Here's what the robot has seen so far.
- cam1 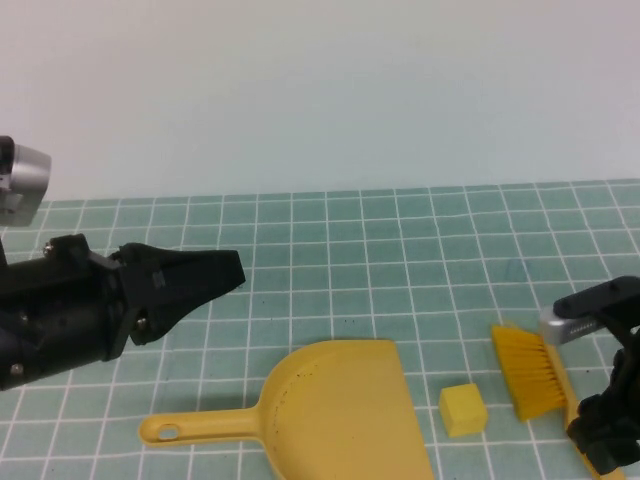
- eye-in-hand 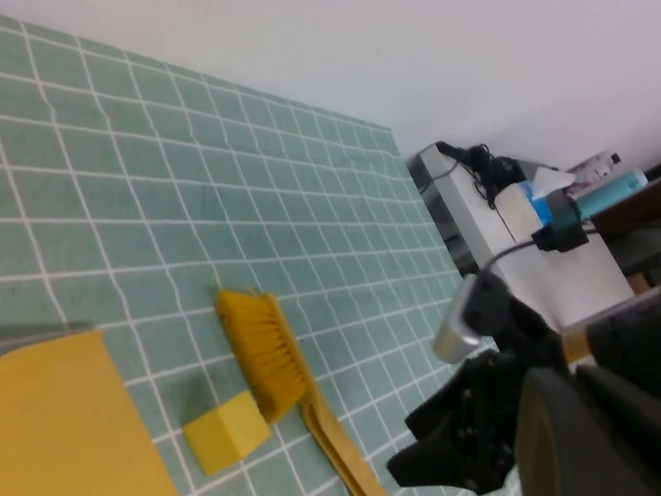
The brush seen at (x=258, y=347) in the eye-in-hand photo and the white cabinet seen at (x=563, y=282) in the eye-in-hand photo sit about 102.2 centimetres from each other.
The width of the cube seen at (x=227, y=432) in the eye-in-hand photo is 4.7 centimetres.
